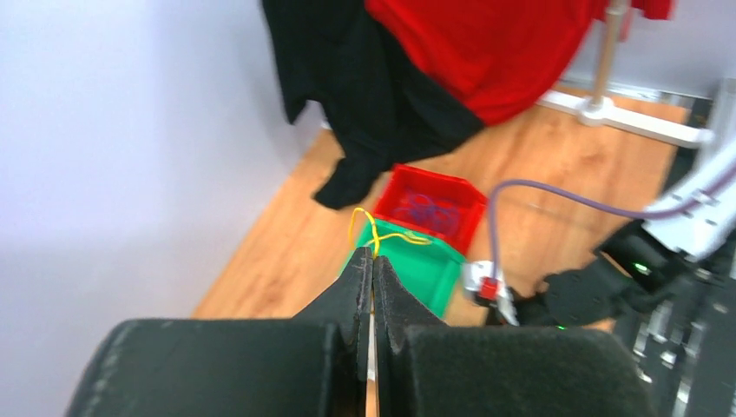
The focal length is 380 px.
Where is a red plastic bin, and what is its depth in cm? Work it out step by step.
Pixel: (430, 201)
Edge pixels: (387, 184), (477, 223)
Apparent span = √((477 - 387)² + (223 - 184)²) = 98 px
Actual span ≈ 18.0 cm
Depth = focal length × actual span / apparent span = 380 × 18.0 / 98 = 69.8 cm
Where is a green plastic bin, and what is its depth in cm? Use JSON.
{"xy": [428, 264], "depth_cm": 69.1}
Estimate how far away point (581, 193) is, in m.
0.672
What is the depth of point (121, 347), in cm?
3.3
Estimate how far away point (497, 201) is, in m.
0.712
